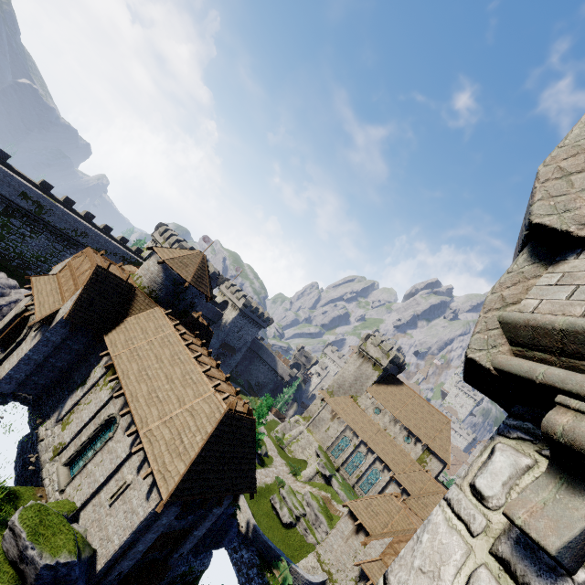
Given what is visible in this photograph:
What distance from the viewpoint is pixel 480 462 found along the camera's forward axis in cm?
246

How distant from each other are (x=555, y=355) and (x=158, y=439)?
15756mm

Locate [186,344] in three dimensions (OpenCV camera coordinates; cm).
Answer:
(-685, 332, 1883)

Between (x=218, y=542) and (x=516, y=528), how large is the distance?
2287 cm

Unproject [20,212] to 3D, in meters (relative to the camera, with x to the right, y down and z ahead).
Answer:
(-33.29, -9.79, 35.81)

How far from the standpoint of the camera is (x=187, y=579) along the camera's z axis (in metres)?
17.2

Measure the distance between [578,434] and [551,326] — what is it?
0.76m

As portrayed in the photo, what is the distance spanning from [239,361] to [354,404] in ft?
112

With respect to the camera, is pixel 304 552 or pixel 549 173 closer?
pixel 549 173

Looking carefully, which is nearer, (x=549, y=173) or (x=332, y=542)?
(x=549, y=173)

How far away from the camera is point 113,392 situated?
1670cm

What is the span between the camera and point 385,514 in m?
26.2

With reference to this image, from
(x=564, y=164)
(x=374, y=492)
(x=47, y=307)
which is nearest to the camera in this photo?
(x=564, y=164)

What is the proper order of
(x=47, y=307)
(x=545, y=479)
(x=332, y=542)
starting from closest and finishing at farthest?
(x=545, y=479), (x=47, y=307), (x=332, y=542)

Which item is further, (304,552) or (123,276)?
(304,552)

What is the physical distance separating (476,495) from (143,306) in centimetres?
2258

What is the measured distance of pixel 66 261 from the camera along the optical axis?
21234 millimetres

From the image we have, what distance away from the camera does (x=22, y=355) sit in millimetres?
17453

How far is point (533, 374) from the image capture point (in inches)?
83.0

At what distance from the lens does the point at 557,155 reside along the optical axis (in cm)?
284

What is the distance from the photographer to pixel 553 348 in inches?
83.4

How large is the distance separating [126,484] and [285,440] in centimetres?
3925

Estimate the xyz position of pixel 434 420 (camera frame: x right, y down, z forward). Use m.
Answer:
(22.69, 20.50, 46.69)
